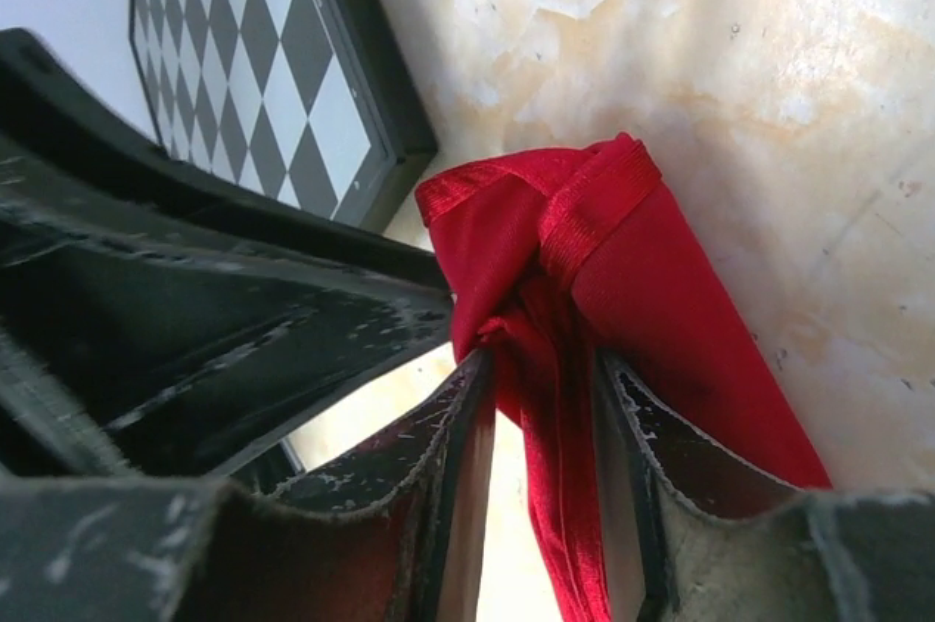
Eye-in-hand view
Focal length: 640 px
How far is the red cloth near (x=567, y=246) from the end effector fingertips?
35 millimeters, roughly.
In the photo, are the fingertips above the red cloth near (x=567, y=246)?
No.
